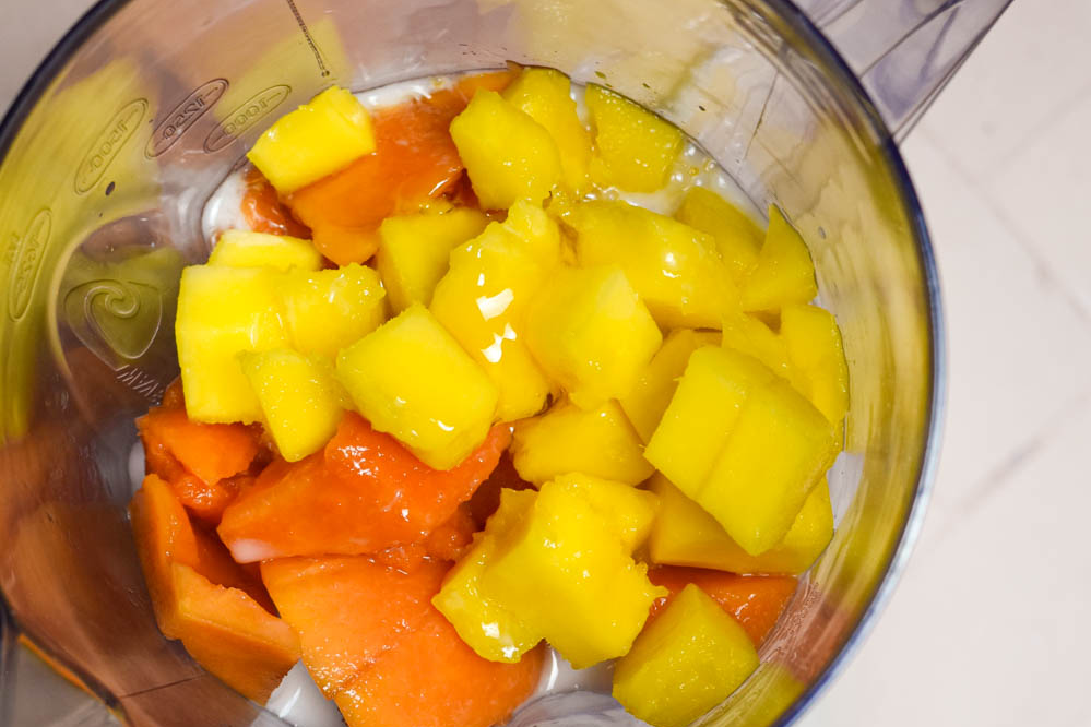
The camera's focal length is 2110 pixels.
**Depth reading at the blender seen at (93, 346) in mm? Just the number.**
367

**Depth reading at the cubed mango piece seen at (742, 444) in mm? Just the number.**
329

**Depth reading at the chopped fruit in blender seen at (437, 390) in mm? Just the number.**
335

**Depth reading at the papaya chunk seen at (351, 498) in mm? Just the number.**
343

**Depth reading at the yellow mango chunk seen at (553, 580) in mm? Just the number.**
335

